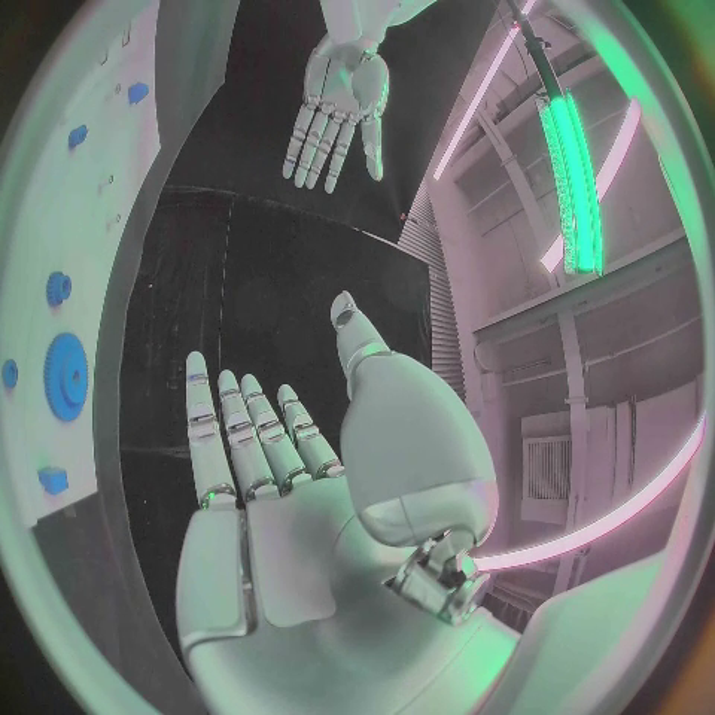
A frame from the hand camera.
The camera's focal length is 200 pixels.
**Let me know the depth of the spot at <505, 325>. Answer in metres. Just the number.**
1.54

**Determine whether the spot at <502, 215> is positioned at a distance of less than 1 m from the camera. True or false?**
False

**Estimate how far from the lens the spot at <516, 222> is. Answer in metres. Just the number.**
1.91

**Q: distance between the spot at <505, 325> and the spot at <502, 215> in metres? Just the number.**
1.50

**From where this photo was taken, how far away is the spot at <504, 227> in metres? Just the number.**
2.07

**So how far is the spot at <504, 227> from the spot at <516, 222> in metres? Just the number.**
0.18

